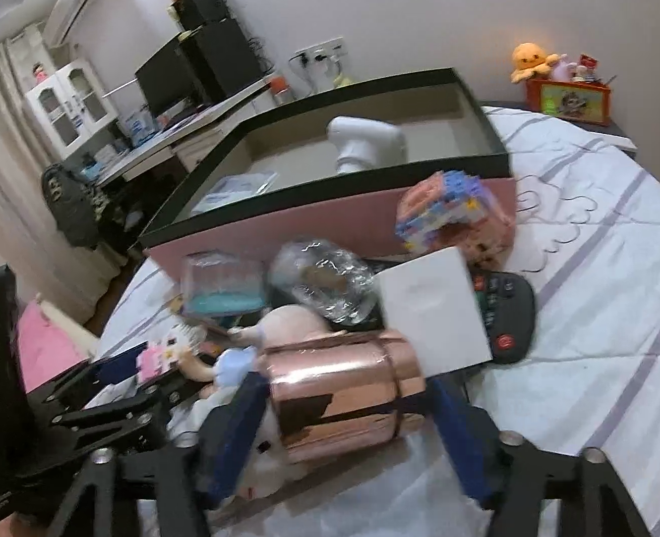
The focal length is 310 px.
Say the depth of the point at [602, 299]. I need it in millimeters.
112 millimeters or so.
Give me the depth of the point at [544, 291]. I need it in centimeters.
That's 13.0 centimeters.
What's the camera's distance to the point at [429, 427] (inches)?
Roughly 4.4 inches from the viewpoint.
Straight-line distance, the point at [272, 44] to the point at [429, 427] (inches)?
63.1 inches
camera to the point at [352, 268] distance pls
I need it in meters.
0.145 meters, roughly.
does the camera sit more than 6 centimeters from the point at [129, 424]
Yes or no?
yes
